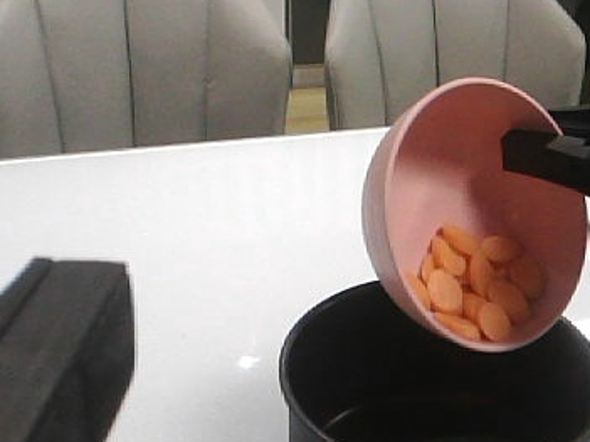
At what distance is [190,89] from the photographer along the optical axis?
1.370 meters

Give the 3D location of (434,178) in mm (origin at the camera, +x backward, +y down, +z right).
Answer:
(-430, -22, 73)

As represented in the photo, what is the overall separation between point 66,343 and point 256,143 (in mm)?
871

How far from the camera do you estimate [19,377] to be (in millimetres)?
87

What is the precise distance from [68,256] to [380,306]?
1.064 ft

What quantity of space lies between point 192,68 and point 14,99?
0.888 feet

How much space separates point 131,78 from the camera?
1378 millimetres

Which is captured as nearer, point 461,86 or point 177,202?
point 461,86

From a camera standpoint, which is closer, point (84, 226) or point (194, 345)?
point (194, 345)

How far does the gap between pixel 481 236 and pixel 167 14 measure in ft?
3.336

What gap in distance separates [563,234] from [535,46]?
3.479ft

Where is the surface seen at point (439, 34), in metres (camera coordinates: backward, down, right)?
(-1.437, -0.333, 0.257)

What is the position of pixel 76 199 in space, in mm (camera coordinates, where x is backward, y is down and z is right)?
(-828, -23, -208)

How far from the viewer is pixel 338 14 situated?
1.331 metres

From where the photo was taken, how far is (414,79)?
143.7 cm

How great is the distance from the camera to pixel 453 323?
1.305ft

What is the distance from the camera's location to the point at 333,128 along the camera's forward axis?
53.32 inches

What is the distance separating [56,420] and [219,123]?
4.278 feet

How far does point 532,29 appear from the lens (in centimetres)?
139.3

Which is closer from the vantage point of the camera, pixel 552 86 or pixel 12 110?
pixel 12 110

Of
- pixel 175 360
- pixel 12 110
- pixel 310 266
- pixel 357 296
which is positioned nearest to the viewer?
pixel 357 296

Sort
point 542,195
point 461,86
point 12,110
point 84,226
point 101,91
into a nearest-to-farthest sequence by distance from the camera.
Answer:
point 461,86 → point 542,195 → point 84,226 → point 12,110 → point 101,91

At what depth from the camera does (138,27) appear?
1.355m
